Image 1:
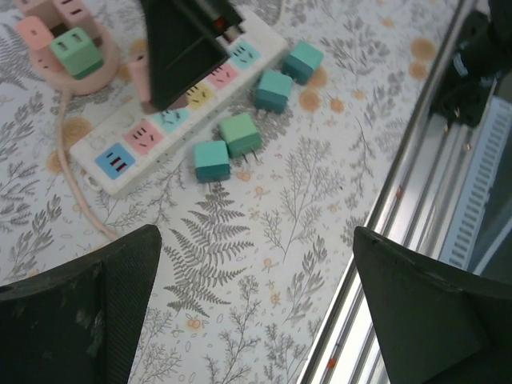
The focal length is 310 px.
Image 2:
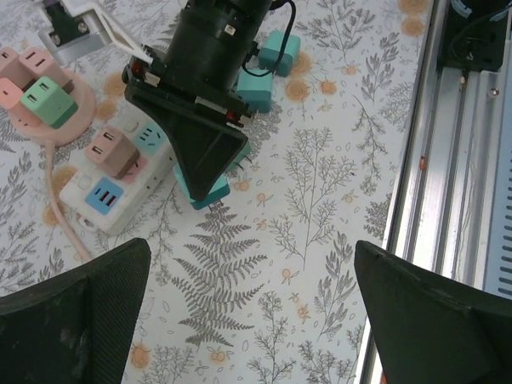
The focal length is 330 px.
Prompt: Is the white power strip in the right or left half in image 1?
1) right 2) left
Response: 2)

